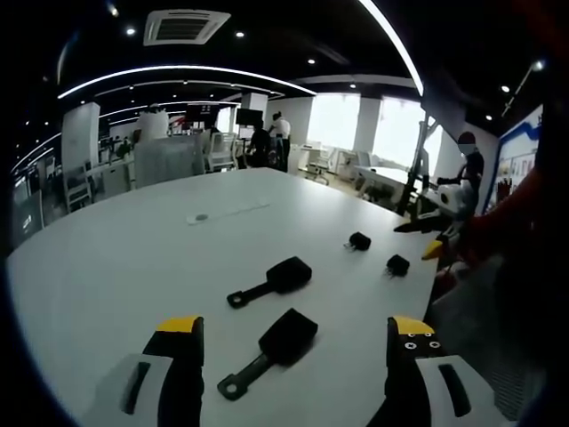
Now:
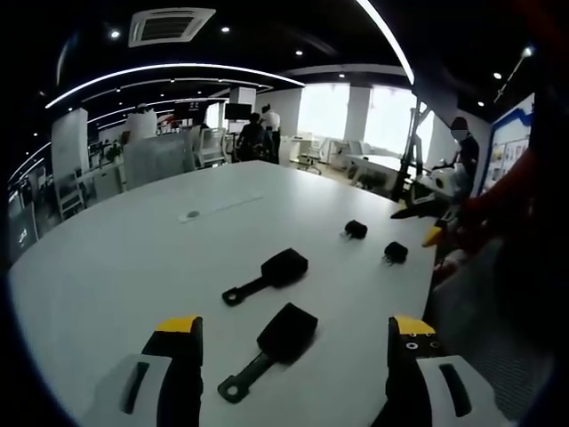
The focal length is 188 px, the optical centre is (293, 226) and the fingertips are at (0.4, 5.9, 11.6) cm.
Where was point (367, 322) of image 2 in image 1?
[366, 330]
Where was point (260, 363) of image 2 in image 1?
[260, 364]
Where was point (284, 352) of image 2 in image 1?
[284, 355]
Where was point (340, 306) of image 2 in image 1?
[341, 314]
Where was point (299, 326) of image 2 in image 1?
[299, 331]
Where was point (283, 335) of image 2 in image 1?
[284, 339]
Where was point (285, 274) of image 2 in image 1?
[289, 281]
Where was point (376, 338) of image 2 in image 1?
[374, 346]
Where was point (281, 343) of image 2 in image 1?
[281, 346]
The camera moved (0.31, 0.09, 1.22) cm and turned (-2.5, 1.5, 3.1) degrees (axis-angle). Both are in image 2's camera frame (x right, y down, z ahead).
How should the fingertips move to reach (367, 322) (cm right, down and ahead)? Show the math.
Match in image 1: (366, 330)
Lens distortion: too large to triangulate
Depth ≈ 25.0 cm
Right of the camera ≈ 11.5 cm
Down from the camera ≈ 15.0 cm
From the fingertips = (right, down, depth) - fingertips = (11.5, 15.0, 25.0) - (0.4, 5.9, 11.6) = (11.1, 9.1, 13.4) cm
Between the fingers? no
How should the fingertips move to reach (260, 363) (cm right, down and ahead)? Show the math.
Match in image 1: (260, 364)
Lens distortion: too large to triangulate
Depth ≈ 18.6 cm
Right of the camera ≈ -4.2 cm
Down from the camera ≈ 17.0 cm
From the fingertips = (right, down, depth) - fingertips = (-4.2, 17.0, 18.6) - (0.4, 5.9, 11.6) = (-4.6, 11.1, 7.0) cm
Between the fingers? no
